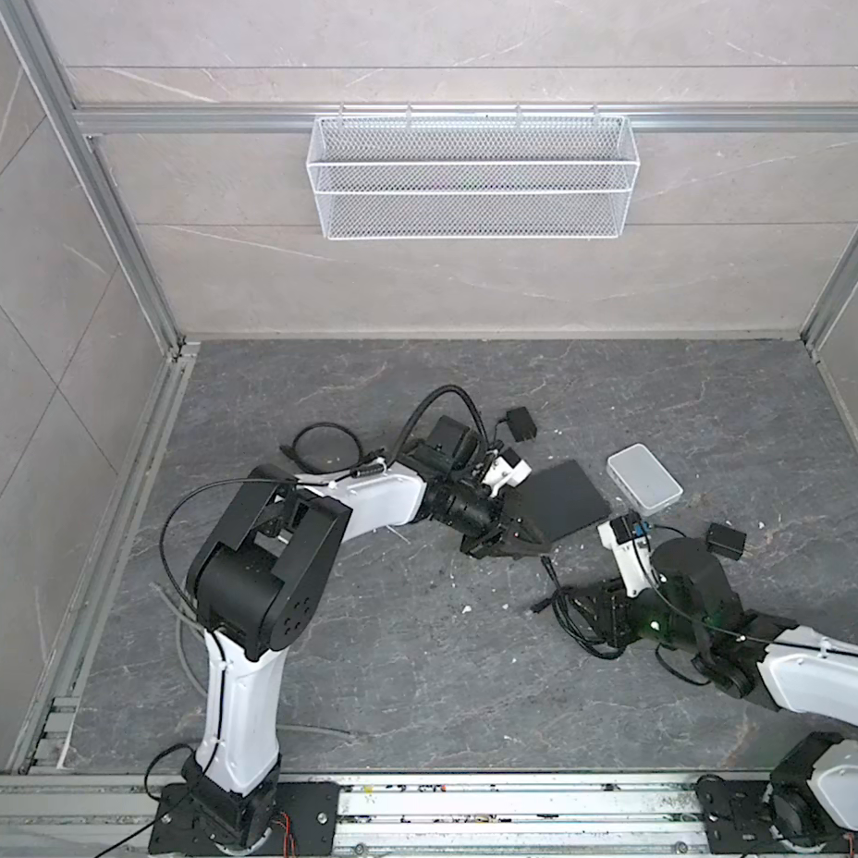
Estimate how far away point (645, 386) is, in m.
1.166
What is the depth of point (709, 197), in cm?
105.2
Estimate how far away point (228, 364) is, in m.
1.195
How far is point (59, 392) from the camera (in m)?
0.938
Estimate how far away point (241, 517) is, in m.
0.555
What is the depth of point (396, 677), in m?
0.853
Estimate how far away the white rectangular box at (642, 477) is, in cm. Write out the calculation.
Physical size: about 11.0 cm
Opposite edges: (618, 449), (667, 505)
Size in pixels = sqrt((667 - 618)^2 + (505 - 449)^2) = 74 px
Focal length: about 670 px
Distance = focal length * physical size / size in pixels = 670 * 11.0 / 74 = 99.6 cm
